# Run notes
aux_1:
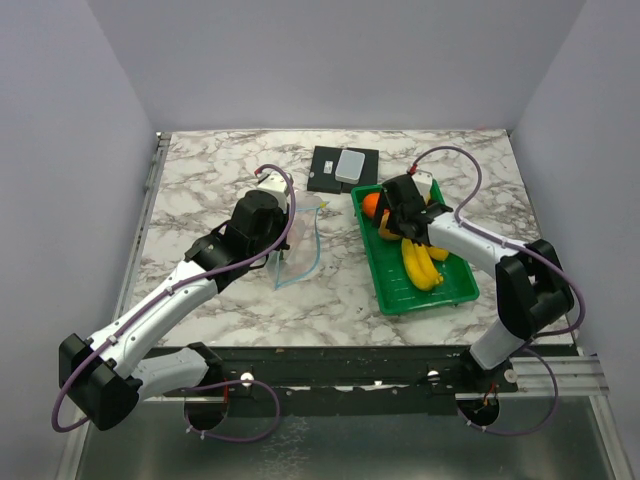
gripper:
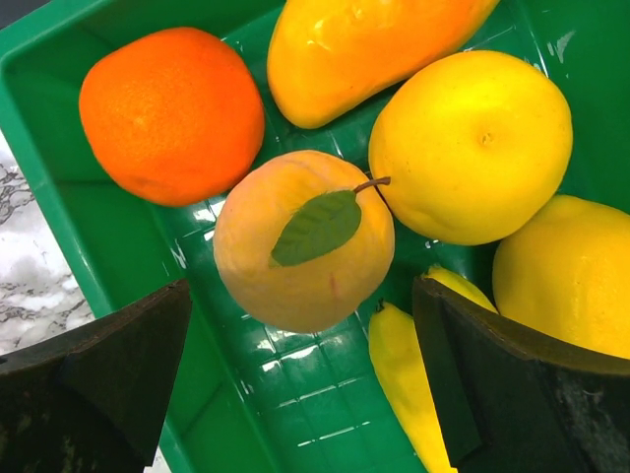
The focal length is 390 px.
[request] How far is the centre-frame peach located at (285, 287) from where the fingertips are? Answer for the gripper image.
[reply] ~1.4 cm
